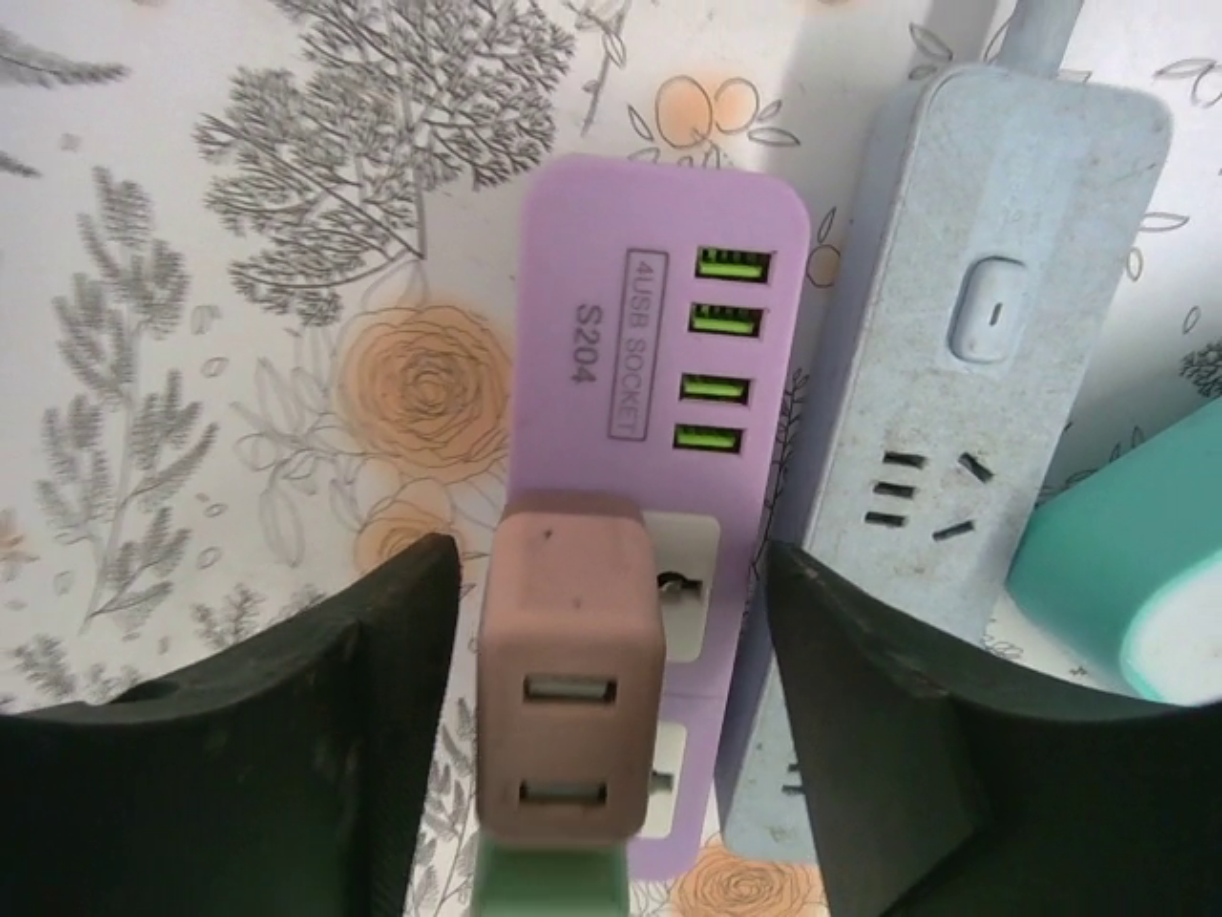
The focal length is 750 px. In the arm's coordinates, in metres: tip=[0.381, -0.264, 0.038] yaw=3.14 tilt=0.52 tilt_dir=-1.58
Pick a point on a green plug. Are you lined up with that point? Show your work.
Green plug: pixel (556, 889)
Where the gripper would land: (610, 554)
Offset right in the image ≈ -0.008 m
Offset up in the image ≈ -0.033 m
Image right, in the arm's axes = (cos(yaw), sin(yaw)) = (cos(3.14), sin(3.14)) = (-1.000, 0.002)
Image up, in the arm's axes = (-sin(yaw), cos(yaw)) = (-0.002, -1.000)
Move = offset right × image right + offset up × image up = -0.008 × (-1.000, 0.002) + (-0.033) × (-0.002, -1.000) = (0.008, 0.033) m
Goal = tip + move = (0.381, -0.264) + (0.008, 0.033) = (0.389, -0.231) m
Length of the move = √(0.008² + 0.033²) = 0.034 m
Lined up (within 0.02 m)? 0.034 ≥ 0.02, so no
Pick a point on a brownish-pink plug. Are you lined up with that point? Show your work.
Brownish-pink plug: pixel (571, 671)
Where the gripper would land: (610, 554)
Offset right in the image ≈ -0.004 m
Offset up in the image ≈ 0.008 m (measured in the arm's xy plane; from this camera angle, the point appears below the landing spot)
Image right, in the arm's axes = (cos(yaw), sin(yaw)) = (cos(3.14), sin(3.14)) = (-1.000, 0.002)
Image up, in the arm's axes = (-sin(yaw), cos(yaw)) = (-0.002, -1.000)
Move = offset right × image right + offset up × image up = -0.004 × (-1.000, 0.002) + 0.008 × (-0.002, -1.000) = (0.004, -0.008) m
Goal = tip + move = (0.381, -0.264) + (0.004, -0.008) = (0.385, -0.272) m
Length of the move = √(0.004² + (-0.008)²) = 0.009 m
Lined up (within 0.02 m)? 0.009 < 0.02, so yes
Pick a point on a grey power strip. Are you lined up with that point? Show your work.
Grey power strip: pixel (974, 325)
Where the gripper would land: (610, 554)
Offset right in the image ≈ 0.066 m
Offset up in the image ≈ 0.045 m
Image right, in the arm's axes = (cos(yaw), sin(yaw)) = (cos(3.14), sin(3.14)) = (-1.000, 0.002)
Image up, in the arm's axes = (-sin(yaw), cos(yaw)) = (-0.002, -1.000)
Move = offset right × image right + offset up × image up = 0.066 × (-1.000, 0.002) + 0.045 × (-0.002, -1.000) = (-0.066, -0.045) m
Goal = tip + move = (0.381, -0.264) + (-0.066, -0.045) = (0.315, -0.309) m
Length of the move = √((-0.066)² + (-0.045)²) = 0.080 m
Lined up (within 0.02 m)? 0.080 ≥ 0.02, so no
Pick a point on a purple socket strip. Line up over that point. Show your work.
Purple socket strip: pixel (632, 266)
Where the gripper would land: (610, 554)
Offset right in the image ≈ 0.005 m
Offset up in the image ≈ 0.056 m
Image right, in the arm's axes = (cos(yaw), sin(yaw)) = (cos(3.14), sin(3.14)) = (-1.000, 0.002)
Image up, in the arm's axes = (-sin(yaw), cos(yaw)) = (-0.002, -1.000)
Move = offset right × image right + offset up × image up = 0.005 × (-1.000, 0.002) + 0.056 × (-0.002, -1.000) = (-0.005, -0.056) m
Goal = tip + move = (0.381, -0.264) + (-0.005, -0.056) = (0.376, -0.320) m
Length of the move = √((-0.005)² + (-0.056)²) = 0.056 m
Lined up before moving (within 0.02 m)? 0.056 ≥ 0.02, so no
